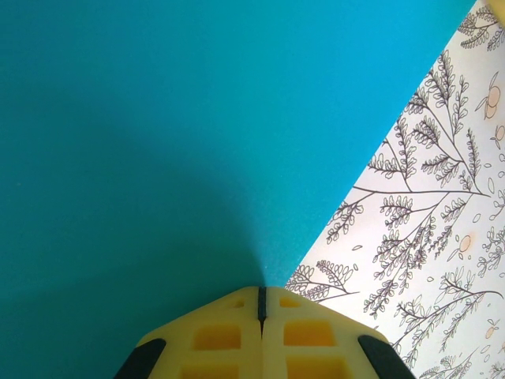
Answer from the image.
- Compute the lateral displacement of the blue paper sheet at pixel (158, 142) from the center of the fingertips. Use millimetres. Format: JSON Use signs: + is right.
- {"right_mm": -24}
